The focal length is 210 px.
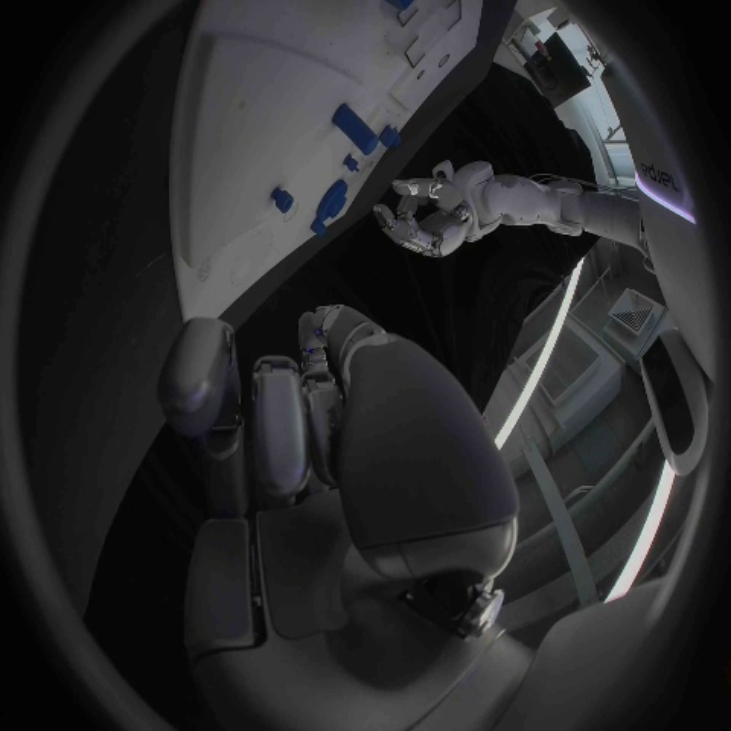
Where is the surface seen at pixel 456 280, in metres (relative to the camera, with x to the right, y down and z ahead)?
(0.455, -0.321, 0.892)

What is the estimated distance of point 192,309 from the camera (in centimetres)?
13.7

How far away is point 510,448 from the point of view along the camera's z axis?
1998 millimetres

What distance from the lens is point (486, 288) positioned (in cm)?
95.4

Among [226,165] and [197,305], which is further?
[197,305]

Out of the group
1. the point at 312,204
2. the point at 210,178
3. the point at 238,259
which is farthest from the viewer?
the point at 312,204

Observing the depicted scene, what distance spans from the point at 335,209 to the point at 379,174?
242 millimetres

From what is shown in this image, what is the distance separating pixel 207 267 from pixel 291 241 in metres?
0.156

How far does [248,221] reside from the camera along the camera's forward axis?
0.120 m

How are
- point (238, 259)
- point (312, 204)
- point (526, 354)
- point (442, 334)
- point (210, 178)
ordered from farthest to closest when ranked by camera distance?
1. point (526, 354)
2. point (442, 334)
3. point (312, 204)
4. point (238, 259)
5. point (210, 178)

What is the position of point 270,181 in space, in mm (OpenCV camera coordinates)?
(-62, -99, 111)

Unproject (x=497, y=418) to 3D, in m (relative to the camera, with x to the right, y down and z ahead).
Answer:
(1.914, 0.603, 2.479)

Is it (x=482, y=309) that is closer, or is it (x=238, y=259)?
(x=238, y=259)

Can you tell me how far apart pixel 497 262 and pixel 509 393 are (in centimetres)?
226.2

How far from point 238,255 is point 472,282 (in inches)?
41.21

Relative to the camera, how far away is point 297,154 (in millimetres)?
114

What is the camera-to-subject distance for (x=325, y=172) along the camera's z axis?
0.608 ft

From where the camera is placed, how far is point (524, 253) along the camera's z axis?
0.920 metres

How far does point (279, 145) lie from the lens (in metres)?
0.091

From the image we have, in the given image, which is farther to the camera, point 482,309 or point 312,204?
point 482,309

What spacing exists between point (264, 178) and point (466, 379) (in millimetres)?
1281

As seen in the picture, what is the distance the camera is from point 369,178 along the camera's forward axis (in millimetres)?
372
